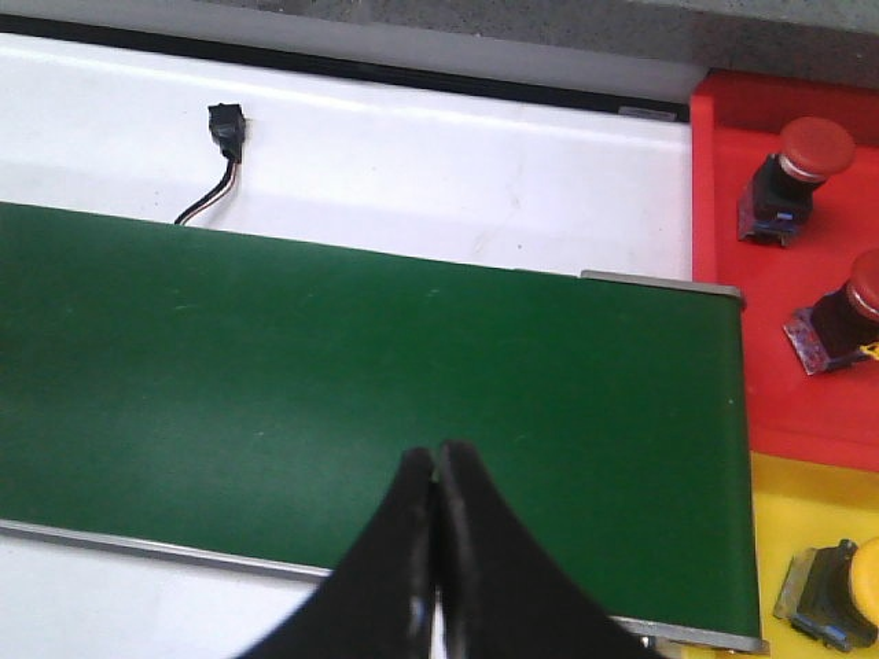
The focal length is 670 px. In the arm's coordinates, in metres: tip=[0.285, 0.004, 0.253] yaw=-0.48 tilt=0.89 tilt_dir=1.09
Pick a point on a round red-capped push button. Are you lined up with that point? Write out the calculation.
Round red-capped push button: pixel (819, 147)
Going straight down, the gripper lands at: (453, 619)
Gap right in the image ≈ 0.194 m
Gap up in the image ≈ 0.221 m
Image right, in the arm's axes = (cos(yaw), sin(yaw)) = (cos(-0.48), sin(-0.48)) = (0.887, -0.462)
Image up, in the arm's axes = (-sin(yaw), cos(yaw)) = (0.462, 0.887)
Move = gap right × image right + gap up × image up = 0.194 × (0.887, -0.462) + 0.221 × (0.462, 0.887) = (0.274, 0.106) m
New position = tip + move = (0.285, 0.004) + (0.274, 0.106) = (0.559, 0.110) m
Distance to move = √(0.274² + 0.106²) = 0.294 m
Lined up (within 0.02 m)? 0.294 ≥ 0.02, so no
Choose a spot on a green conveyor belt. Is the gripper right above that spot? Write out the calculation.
Green conveyor belt: pixel (212, 390)
Going straight down, the gripper lands at: (453, 619)
Gap right in the image ≈ -0.104 m
Gap up in the image ≈ 0.092 m
Image right, in the arm's axes = (cos(yaw), sin(yaw)) = (cos(-0.48), sin(-0.48)) = (0.887, -0.462)
Image up, in the arm's axes = (-sin(yaw), cos(yaw)) = (0.462, 0.887)
Move = gap right × image right + gap up × image up = -0.104 × (0.887, -0.462) + 0.092 × (0.462, 0.887) = (-0.050, 0.130) m
New position = tip + move = (0.285, 0.004) + (-0.050, 0.130) = (0.235, 0.134) m
Distance to move = √((-0.050)² + 0.130²) = 0.139 m
Lined up (within 0.02 m)? 0.139 ≥ 0.02, so no
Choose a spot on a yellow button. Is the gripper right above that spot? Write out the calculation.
Yellow button: pixel (865, 562)
Going straight down, the gripper lands at: (453, 619)
Gap right in the image ≈ 0.161 m
Gap up in the image ≈ 0.018 m
Image right, in the arm's axes = (cos(yaw), sin(yaw)) = (cos(-0.48), sin(-0.48)) = (0.887, -0.462)
Image up, in the arm's axes = (-sin(yaw), cos(yaw)) = (0.462, 0.887)
Move = gap right × image right + gap up × image up = 0.161 × (0.887, -0.462) + 0.018 × (0.462, 0.887) = (0.151, -0.058) m
New position = tip + move = (0.285, 0.004) + (0.151, -0.058) = (0.436, -0.054) m
Distance to move = √(0.151² + (-0.058)²) = 0.162 m
Lined up (within 0.02 m)? 0.162 ≥ 0.02, so no
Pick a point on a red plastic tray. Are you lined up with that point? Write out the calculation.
Red plastic tray: pixel (819, 418)
Going straight down, the gripper lands at: (453, 619)
Gap right in the image ≈ 0.197 m
Gap up in the image ≈ 0.104 m
Image right, in the arm's axes = (cos(yaw), sin(yaw)) = (cos(-0.48), sin(-0.48)) = (0.887, -0.462)
Image up, in the arm's axes = (-sin(yaw), cos(yaw)) = (0.462, 0.887)
Move = gap right × image right + gap up × image up = 0.197 × (0.887, -0.462) + 0.104 × (0.462, 0.887) = (0.223, 0.001) m
New position = tip + move = (0.285, 0.004) + (0.223, 0.001) = (0.508, 0.005) m
Distance to move = √(0.223² + 0.001²) = 0.223 m
Lined up (within 0.02 m)? 0.223 ≥ 0.02, so no
